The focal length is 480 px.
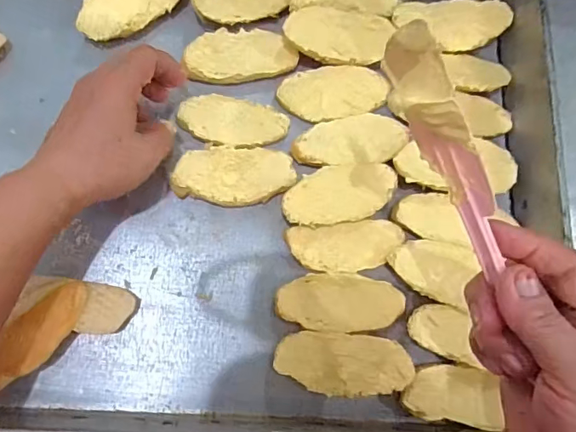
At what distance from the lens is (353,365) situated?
0.348 m

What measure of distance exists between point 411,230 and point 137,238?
212mm

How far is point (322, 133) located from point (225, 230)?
0.109 meters

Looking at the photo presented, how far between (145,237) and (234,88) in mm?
143

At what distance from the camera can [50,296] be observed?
12.42 inches

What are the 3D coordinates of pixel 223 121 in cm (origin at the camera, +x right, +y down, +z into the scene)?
(-5.2, -7.5, 37.7)

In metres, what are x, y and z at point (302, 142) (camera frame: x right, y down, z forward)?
(0.010, -0.058, 0.384)

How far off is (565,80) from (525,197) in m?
0.127

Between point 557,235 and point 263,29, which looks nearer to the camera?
point 557,235

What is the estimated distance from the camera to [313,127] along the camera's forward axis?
39.1 cm

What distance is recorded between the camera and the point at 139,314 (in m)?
0.353

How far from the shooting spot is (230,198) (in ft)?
1.201

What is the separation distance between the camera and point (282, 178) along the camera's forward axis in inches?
14.81

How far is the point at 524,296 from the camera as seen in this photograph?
0.243m

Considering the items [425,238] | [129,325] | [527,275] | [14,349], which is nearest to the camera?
[527,275]

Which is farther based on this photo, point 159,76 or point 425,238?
point 425,238

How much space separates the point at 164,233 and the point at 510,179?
0.878 feet

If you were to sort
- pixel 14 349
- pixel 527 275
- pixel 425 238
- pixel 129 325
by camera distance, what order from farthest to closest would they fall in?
pixel 425 238 > pixel 129 325 > pixel 14 349 > pixel 527 275

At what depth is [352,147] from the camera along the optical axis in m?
0.391

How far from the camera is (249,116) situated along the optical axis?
382 millimetres

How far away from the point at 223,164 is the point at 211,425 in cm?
18.8

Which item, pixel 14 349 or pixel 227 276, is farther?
pixel 227 276

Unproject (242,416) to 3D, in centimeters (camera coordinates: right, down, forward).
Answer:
(-3.4, 14.3, 34.5)
